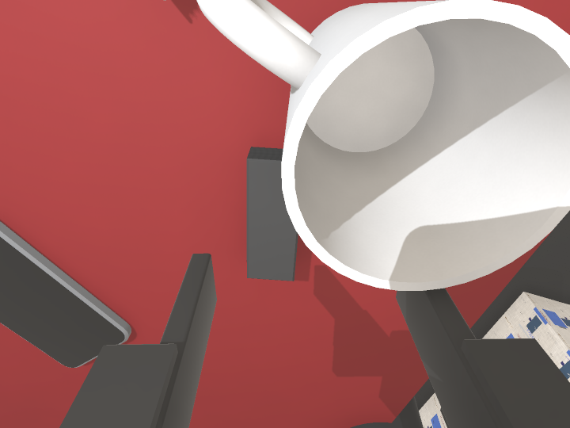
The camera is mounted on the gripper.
Depth estimate for the mug at x=417, y=133, please. 6.5 in
Depth estimate for the phone at x=52, y=306, please. 9.4 in
Depth estimate for pixel x=32, y=400, please. 12.1 in
Depth estimate for the block at x=268, y=219, please. 7.3 in
Depth estimate for pixel x=439, y=187, please. 5.0 in
Depth estimate for pixel x=559, y=257, please. 44.4 in
